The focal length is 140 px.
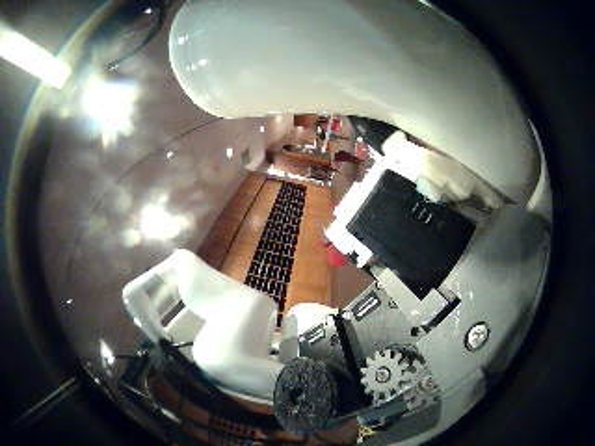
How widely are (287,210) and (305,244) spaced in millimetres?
1266

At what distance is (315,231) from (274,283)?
189.1 centimetres

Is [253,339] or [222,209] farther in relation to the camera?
[222,209]

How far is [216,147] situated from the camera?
106.39 inches

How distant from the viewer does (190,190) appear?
2408 mm

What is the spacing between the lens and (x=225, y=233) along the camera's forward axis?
11.481 ft

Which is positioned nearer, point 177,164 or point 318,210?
point 177,164

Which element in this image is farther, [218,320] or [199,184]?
[199,184]

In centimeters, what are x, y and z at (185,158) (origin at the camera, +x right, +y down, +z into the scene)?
(-198.8, -107.6, 199.4)

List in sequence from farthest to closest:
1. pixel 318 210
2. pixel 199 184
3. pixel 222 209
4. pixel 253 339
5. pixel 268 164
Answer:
pixel 268 164
pixel 318 210
pixel 222 209
pixel 199 184
pixel 253 339

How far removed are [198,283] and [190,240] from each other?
3492 mm

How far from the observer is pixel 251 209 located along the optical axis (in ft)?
14.17

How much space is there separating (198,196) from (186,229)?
0.77 meters

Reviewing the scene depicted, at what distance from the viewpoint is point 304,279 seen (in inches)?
130.74

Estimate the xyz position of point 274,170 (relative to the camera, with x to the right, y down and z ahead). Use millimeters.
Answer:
(-924, -2078, 5795)

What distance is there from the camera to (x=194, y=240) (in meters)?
2.90

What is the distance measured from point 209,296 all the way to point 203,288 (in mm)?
16

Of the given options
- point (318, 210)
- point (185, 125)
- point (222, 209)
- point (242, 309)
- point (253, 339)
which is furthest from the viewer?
point (318, 210)

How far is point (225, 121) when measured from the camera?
259.0 centimetres

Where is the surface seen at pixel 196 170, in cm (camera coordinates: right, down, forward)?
(-199.8, -97.9, 237.6)

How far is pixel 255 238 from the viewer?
12.100 ft

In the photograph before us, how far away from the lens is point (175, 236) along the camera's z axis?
231.0 cm

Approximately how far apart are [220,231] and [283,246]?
175.9 cm
